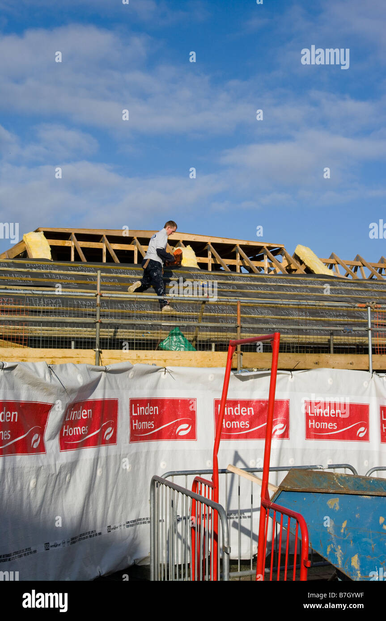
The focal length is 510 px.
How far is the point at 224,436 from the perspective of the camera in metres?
7.38

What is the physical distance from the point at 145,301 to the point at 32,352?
11.5 feet

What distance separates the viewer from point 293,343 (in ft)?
36.7

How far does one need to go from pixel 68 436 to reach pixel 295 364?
4542 millimetres

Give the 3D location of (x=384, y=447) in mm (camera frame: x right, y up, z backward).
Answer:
(3097, -2225, -8234)

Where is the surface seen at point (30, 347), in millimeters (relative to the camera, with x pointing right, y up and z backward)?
(-2893, -658, -9070)

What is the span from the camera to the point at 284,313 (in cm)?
1250

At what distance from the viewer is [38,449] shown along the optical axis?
5.56 m

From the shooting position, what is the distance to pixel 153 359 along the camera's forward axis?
830cm

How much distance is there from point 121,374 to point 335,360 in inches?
172

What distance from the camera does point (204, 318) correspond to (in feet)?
35.9

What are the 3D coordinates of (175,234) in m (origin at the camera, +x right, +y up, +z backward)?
(-0.63, 2.75, -18.48)

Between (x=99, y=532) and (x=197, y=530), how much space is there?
2119 mm

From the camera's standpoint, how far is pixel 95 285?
12078mm

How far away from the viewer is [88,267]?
13.8 metres

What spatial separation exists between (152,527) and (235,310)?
6.58 meters

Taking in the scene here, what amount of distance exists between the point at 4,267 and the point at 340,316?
29.0 ft

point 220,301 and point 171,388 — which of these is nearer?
point 171,388

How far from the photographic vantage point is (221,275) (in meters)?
15.0

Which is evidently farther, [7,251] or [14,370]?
[7,251]
